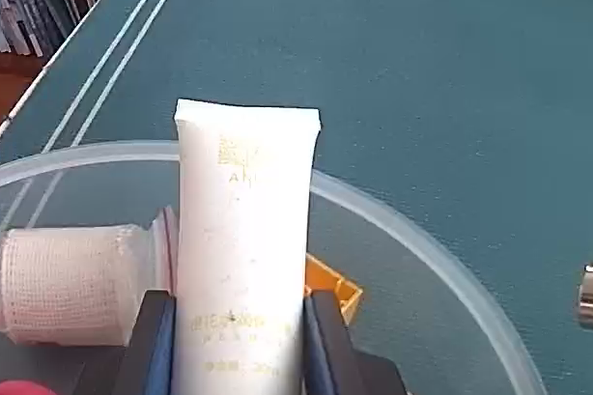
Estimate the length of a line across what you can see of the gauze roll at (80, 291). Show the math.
Real size: about 3.5 cm
Edges: (80, 227), (80, 346)
Apparent size = 346 - 227 = 119 px
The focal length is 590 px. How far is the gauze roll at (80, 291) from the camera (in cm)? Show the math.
Distance = focal length * real size / apparent size = 590 * 3.5 / 119 = 17.4 cm
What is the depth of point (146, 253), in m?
0.176
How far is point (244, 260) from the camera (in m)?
0.115
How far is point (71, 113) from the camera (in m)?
0.271
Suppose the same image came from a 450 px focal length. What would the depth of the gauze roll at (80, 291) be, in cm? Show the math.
Distance = focal length * real size / apparent size = 450 * 3.5 / 119 = 13.2 cm
